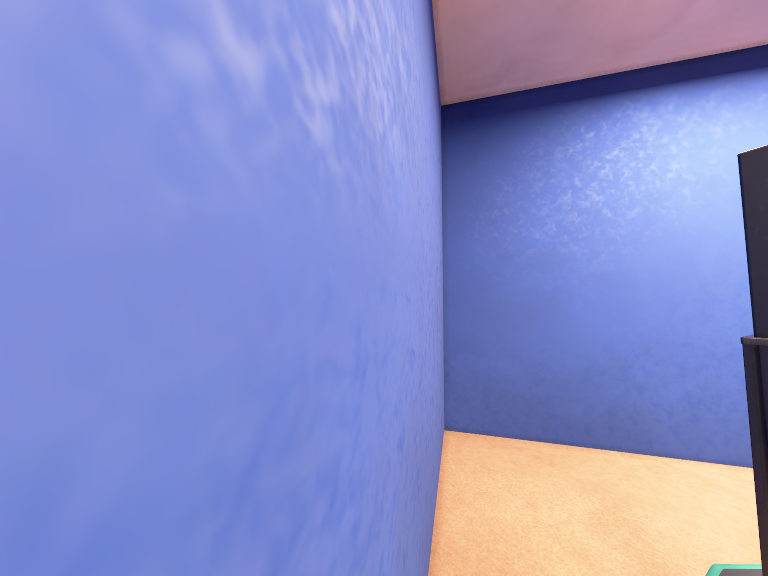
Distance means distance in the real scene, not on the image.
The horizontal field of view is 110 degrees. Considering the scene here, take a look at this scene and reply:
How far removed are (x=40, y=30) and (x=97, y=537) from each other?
6.34 inches

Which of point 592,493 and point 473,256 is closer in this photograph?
point 592,493

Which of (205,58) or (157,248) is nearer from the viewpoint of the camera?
(157,248)

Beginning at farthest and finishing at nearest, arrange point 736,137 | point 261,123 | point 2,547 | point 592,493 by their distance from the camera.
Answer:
point 736,137, point 592,493, point 261,123, point 2,547

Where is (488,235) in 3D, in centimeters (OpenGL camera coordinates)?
(83.1, 41.8, -214.4)

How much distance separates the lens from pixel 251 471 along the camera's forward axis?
0.520 ft

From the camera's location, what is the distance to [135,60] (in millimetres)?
104

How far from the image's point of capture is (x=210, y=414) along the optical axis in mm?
133

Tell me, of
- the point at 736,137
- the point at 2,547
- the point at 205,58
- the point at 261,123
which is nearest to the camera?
the point at 2,547

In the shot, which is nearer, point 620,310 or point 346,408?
point 346,408

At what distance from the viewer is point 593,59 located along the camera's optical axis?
1.880m

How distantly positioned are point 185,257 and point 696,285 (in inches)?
106.86

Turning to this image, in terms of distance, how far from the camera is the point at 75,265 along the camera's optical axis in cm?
8.7

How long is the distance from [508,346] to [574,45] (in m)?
2.087

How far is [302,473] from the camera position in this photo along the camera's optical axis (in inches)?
8.25

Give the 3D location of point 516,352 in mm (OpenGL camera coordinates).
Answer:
(1000, -487, -2034)

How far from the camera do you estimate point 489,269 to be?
212.5 cm

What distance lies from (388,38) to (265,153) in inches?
20.01

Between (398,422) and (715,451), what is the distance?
8.136 feet

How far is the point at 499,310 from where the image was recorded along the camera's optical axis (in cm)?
208.5

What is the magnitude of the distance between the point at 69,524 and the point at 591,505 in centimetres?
195.2

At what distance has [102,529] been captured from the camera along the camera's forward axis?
0.092m

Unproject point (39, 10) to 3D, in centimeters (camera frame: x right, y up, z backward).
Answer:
(-10.2, 8.2, -8.0)
